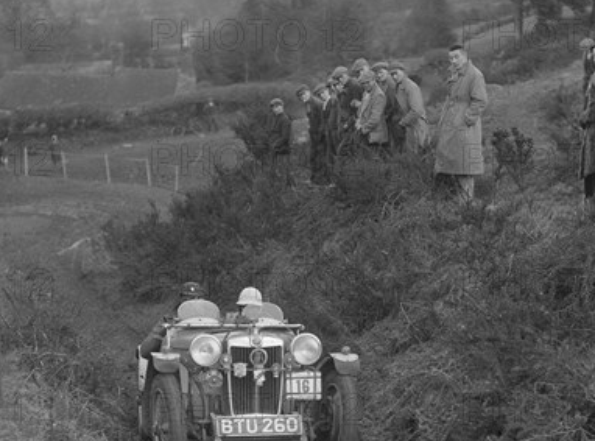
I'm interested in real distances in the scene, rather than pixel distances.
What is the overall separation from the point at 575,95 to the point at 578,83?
3.01 metres

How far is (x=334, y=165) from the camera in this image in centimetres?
1646

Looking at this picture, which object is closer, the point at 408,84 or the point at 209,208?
the point at 408,84

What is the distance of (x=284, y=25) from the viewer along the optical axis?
51.2 m

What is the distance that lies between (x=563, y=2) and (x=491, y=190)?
22.0m

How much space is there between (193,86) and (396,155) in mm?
52281

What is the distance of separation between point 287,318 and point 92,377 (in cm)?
259

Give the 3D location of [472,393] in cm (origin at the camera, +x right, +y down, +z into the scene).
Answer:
(133, 131, 934)

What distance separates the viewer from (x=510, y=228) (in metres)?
11.7

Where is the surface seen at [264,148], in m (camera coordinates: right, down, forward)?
(-0.58, -1.24, 21.37)

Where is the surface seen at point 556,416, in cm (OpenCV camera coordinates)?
(179, 135, 847)

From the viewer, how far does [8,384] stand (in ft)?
33.2

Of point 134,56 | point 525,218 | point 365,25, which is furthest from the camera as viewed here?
point 134,56

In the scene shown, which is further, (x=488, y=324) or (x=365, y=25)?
(x=365, y=25)

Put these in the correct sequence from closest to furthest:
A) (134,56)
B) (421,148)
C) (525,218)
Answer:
(525,218)
(421,148)
(134,56)

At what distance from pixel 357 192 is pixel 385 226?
132cm

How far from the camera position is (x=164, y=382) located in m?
8.91

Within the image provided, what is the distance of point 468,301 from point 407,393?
964 millimetres

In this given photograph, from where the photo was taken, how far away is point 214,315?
33.5ft

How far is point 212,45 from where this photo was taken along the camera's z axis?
61.1 metres

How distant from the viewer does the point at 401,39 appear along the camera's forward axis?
50.6m

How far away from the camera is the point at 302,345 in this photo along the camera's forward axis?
9.14 meters

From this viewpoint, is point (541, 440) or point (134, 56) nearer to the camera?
point (541, 440)
